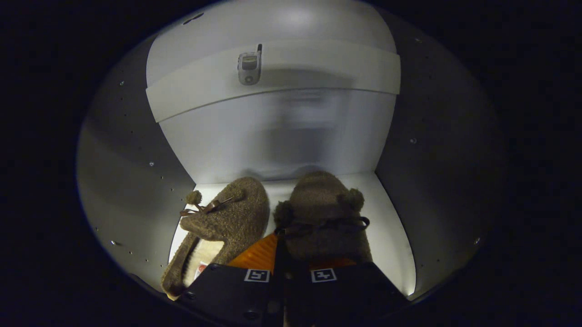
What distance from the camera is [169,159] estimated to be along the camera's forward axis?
18.9cm

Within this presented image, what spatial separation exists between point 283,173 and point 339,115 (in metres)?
0.136

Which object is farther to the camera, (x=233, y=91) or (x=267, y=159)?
(x=267, y=159)

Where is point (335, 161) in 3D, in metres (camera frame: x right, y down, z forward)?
(0.062, -0.014, 0.225)

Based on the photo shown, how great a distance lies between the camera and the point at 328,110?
160 millimetres

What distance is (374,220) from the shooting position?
181 millimetres

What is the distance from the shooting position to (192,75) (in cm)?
10.9

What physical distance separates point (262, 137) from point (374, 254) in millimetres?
231

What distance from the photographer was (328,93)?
14.4 cm

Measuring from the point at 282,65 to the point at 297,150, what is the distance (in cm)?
13.1

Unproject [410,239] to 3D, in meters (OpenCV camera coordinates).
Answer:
(0.151, 0.105, 0.127)

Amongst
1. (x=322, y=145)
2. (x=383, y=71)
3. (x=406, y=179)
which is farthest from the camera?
(x=322, y=145)

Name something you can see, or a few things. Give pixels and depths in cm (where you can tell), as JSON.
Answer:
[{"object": "white cabinet floor", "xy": [391, 236], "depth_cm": 15.5}, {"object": "shelf", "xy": [318, 68], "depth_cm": 12.1}, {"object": "small flip phone", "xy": [249, 67], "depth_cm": 11.7}, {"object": "shoe cabinet", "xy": [136, 150]}]

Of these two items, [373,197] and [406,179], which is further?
[373,197]

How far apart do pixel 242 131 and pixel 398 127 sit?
0.670ft

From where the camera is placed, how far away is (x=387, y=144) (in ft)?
0.611

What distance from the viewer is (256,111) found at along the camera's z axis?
160mm

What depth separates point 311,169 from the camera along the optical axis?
0.777ft
